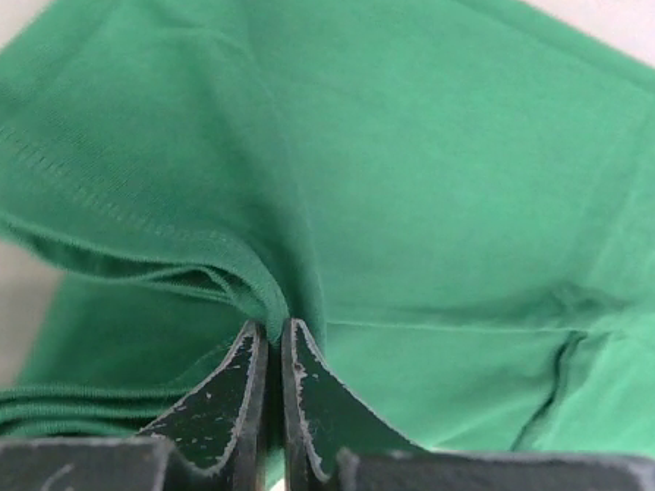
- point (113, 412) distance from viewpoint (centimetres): 19.7
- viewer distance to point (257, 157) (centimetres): 20.8
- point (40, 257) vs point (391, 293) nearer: point (40, 257)
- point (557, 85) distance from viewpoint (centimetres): 26.5
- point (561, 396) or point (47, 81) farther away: point (561, 396)
